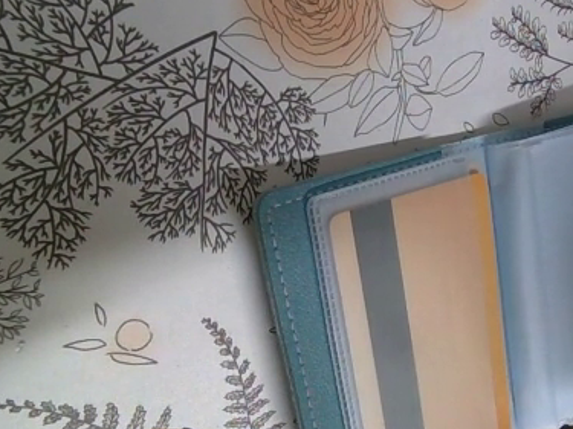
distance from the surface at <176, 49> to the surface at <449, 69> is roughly 0.08m
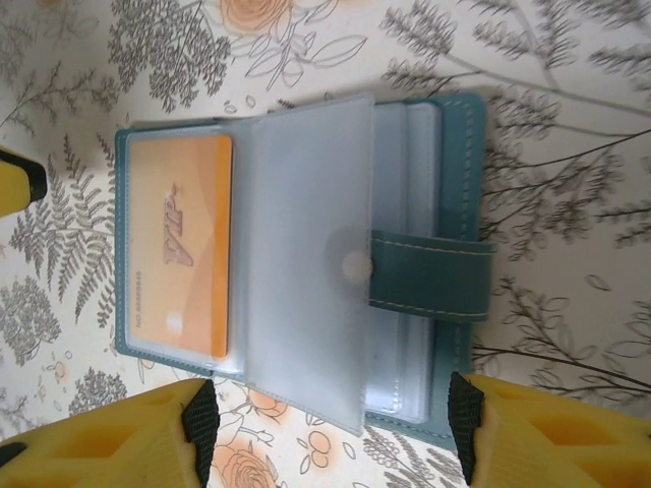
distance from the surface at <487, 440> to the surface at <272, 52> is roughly 0.14m
